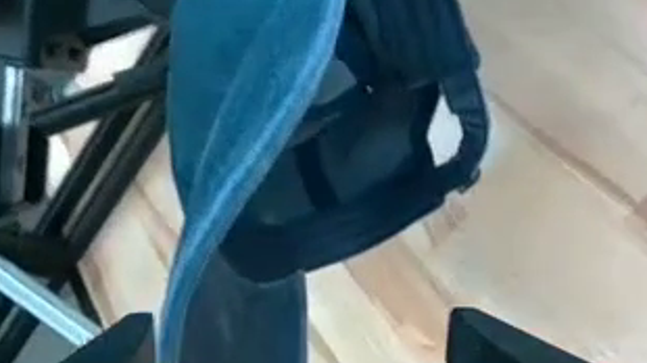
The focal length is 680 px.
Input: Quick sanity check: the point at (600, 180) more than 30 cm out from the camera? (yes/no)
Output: yes
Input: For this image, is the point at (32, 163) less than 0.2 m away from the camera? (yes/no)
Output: no
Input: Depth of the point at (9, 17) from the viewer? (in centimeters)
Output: 21 cm
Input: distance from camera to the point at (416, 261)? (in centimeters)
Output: 43 cm
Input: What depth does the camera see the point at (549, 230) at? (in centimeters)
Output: 38 cm
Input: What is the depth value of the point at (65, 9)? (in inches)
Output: 9 in
